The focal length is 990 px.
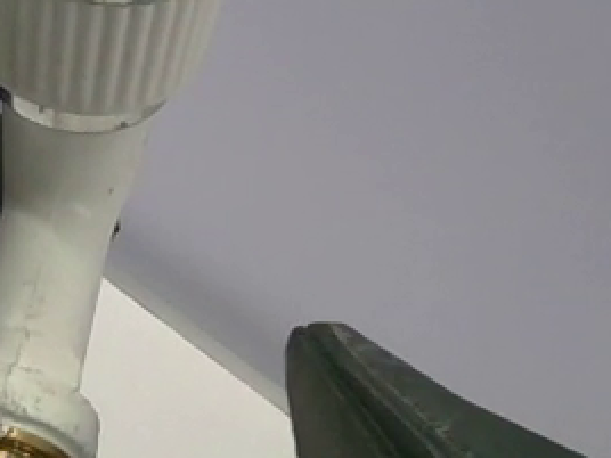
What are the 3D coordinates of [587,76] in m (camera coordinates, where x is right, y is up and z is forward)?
(0.150, 0.084, 0.584)

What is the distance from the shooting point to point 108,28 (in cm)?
12.7

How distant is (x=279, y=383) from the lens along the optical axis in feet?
2.398

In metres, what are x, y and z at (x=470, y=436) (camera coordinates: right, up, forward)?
(0.016, -0.021, 0.104)

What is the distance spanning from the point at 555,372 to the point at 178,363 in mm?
248

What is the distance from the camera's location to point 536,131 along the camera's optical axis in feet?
1.983

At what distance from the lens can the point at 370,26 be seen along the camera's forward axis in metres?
0.633

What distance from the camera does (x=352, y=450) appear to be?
0.382 feet

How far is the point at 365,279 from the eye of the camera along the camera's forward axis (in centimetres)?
68.6

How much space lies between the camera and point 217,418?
675 millimetres

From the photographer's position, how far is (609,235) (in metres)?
0.603

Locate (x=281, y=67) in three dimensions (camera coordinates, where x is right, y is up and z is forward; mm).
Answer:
(-19, 109, 671)

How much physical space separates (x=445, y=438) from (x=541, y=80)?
1.701 ft

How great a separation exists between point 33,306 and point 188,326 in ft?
2.020

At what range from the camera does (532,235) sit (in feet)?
2.049
